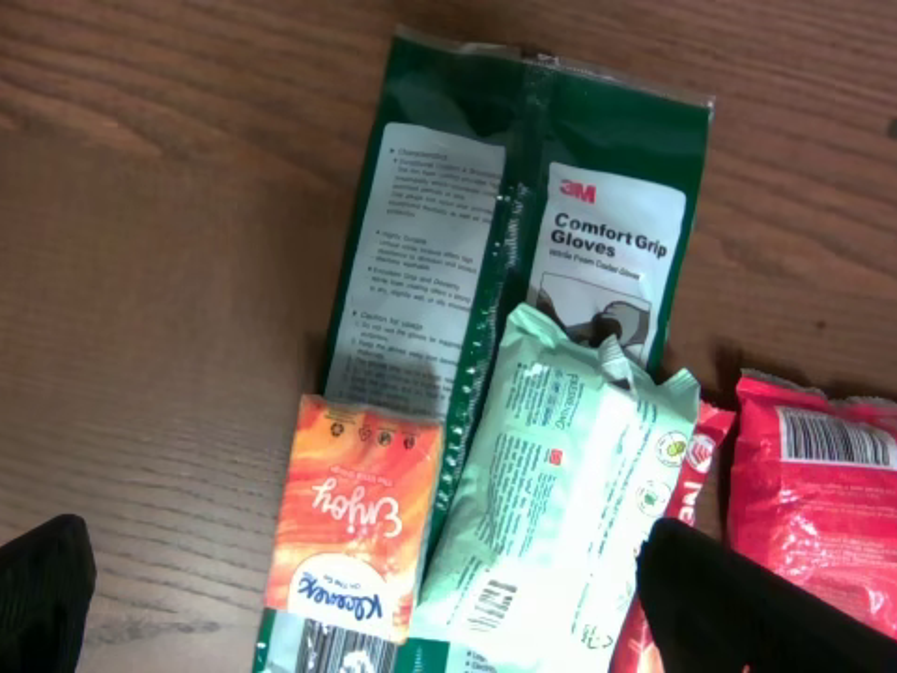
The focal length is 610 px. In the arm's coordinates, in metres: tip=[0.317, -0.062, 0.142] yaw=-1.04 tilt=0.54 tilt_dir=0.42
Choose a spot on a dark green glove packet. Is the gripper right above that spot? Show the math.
Dark green glove packet: pixel (580, 206)
Spot straight below the gripper: (336, 464)
Offset right in the picture ≈ 0.098 m
Offset up in the picture ≈ 0.099 m
Picture right, in the arm's axes = (cos(yaw), sin(yaw)) = (cos(-1.04), sin(-1.04)) = (0.506, -0.862)
Picture up, in the arm's axes = (-sin(yaw), cos(yaw)) = (0.862, 0.506)
Move = offset right × picture right + offset up × picture up = 0.098 × (0.506, -0.862) + 0.099 × (0.862, 0.506) = (0.135, -0.034) m
Target = tip + move = (0.317, -0.062) + (0.135, -0.034) = (0.452, -0.096) m
Distance to move = √(0.135² + (-0.034)²) = 0.139 m
Lined up (within 0.02 m)? 0.139 ≥ 0.02, so no
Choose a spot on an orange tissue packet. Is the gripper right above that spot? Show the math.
Orange tissue packet: pixel (357, 524)
Spot straight below the gripper: (336, 464)
Offset right in the picture ≈ 0.007 m
Offset up in the picture ≈ -0.019 m
Picture right, in the arm's axes = (cos(yaw), sin(yaw)) = (cos(-1.04), sin(-1.04)) = (0.506, -0.862)
Picture up, in the arm's axes = (-sin(yaw), cos(yaw)) = (0.862, 0.506)
Move = offset right × picture right + offset up × picture up = 0.007 × (0.506, -0.862) + (-0.019) × (0.862, 0.506) = (-0.013, -0.016) m
Target = tip + move = (0.317, -0.062) + (-0.013, -0.016) = (0.304, -0.078) m
Distance to move = √((-0.013)² + (-0.016)²) = 0.021 m
Lined up (within 0.02 m)? 0.021 ≥ 0.02, so no
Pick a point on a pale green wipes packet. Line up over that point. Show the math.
Pale green wipes packet: pixel (554, 466)
Spot straight below the gripper: (336, 464)
Offset right in the picture ≈ 0.077 m
Offset up in the picture ≈ -0.001 m
Picture right, in the arm's axes = (cos(yaw), sin(yaw)) = (cos(-1.04), sin(-1.04)) = (0.506, -0.862)
Picture up, in the arm's axes = (-sin(yaw), cos(yaw)) = (0.862, 0.506)
Move = offset right × picture right + offset up × picture up = 0.077 × (0.506, -0.862) + (-0.001) × (0.862, 0.506) = (0.038, -0.067) m
Target = tip + move = (0.317, -0.062) + (0.038, -0.067) = (0.355, -0.129) m
Distance to move = √(0.038² + (-0.067)²) = 0.077 m
Lined up before the move (within 0.02 m)? 0.077 ≥ 0.02, so no
